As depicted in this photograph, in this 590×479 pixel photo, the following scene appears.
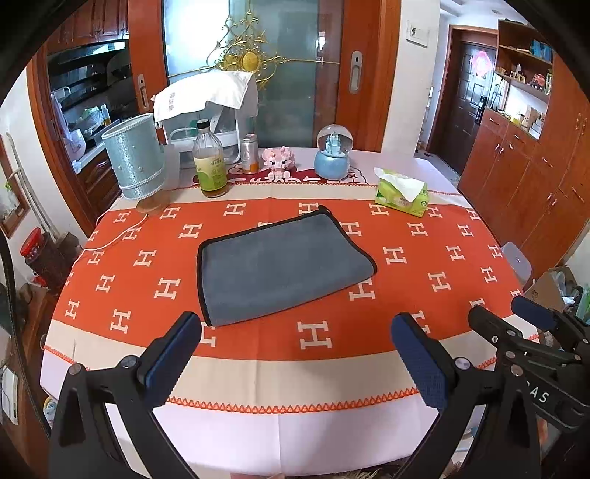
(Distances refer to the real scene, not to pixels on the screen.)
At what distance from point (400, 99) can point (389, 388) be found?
0.862 m

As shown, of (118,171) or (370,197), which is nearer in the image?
(118,171)

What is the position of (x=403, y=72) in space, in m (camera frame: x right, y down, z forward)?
(0.383, -0.620, 0.537)

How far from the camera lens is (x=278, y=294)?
34.8 centimetres

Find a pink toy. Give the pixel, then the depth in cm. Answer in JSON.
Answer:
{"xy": [278, 162], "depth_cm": 57.9}

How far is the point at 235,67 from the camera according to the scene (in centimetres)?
55.7

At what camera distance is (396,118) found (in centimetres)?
67.9

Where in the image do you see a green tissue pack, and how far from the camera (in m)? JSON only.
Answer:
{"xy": [401, 193], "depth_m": 0.466}

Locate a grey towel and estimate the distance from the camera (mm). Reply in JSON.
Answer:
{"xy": [276, 267], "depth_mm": 390}

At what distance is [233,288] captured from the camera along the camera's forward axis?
356mm

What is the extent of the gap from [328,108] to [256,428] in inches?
35.50

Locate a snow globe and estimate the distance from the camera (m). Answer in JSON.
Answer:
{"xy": [332, 153], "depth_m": 0.569}

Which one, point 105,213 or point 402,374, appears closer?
point 402,374

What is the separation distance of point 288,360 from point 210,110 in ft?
2.110

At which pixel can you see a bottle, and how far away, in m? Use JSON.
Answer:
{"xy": [210, 162], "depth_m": 0.471}

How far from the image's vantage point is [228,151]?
2.083 ft

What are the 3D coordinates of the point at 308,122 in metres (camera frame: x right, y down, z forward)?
(0.059, -0.480, 0.760)

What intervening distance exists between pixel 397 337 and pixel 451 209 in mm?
633

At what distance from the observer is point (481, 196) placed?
156.6cm

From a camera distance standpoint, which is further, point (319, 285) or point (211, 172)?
point (211, 172)

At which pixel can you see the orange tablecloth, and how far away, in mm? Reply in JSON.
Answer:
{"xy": [424, 265], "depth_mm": 412}

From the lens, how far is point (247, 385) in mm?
268

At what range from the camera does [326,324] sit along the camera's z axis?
33.5 centimetres
